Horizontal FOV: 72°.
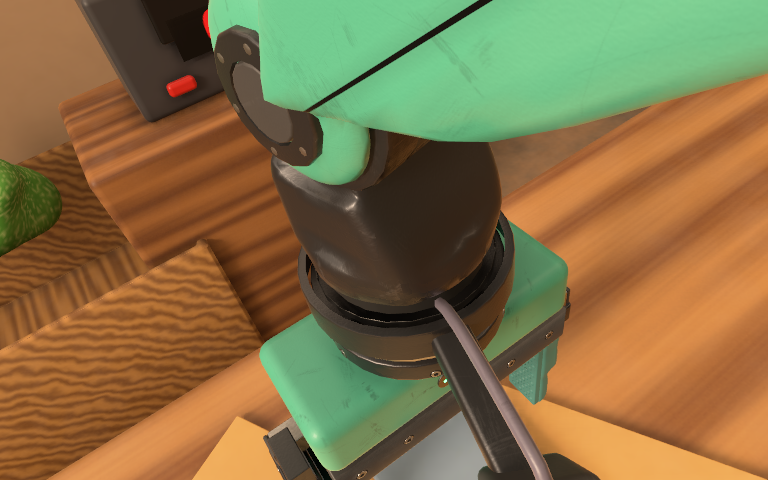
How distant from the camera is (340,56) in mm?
73

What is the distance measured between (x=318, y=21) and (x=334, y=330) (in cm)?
10.1

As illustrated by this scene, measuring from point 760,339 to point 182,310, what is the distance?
3.134 feet

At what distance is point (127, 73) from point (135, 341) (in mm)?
497

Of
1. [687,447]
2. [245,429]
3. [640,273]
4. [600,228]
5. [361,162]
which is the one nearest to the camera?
[361,162]

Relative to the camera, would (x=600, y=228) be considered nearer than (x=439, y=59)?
No

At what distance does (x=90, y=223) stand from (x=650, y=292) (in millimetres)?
1522

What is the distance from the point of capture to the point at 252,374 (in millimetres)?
365

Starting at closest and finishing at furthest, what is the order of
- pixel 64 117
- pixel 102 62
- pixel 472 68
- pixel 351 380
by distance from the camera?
pixel 472 68 < pixel 351 380 < pixel 64 117 < pixel 102 62

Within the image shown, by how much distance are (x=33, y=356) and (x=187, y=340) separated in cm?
26.7

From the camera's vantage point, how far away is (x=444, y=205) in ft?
0.447

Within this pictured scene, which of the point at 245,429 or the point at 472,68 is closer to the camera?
the point at 472,68

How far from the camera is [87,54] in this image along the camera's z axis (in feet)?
4.420

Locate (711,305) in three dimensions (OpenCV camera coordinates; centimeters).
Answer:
(21.5, 4.3, 34.5)

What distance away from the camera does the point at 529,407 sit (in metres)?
0.313

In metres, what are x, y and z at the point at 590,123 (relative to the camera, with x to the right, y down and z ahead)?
(0.659, -0.372, 1.676)

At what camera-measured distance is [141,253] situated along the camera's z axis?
952 millimetres

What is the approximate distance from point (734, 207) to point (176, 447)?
0.434 m

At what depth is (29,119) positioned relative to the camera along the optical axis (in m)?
1.353

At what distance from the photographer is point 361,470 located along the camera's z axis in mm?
186

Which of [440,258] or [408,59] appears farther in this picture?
[440,258]

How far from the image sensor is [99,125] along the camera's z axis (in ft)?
3.151

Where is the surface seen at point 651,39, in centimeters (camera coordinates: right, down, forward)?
(2.2, -1.7, 4.3)
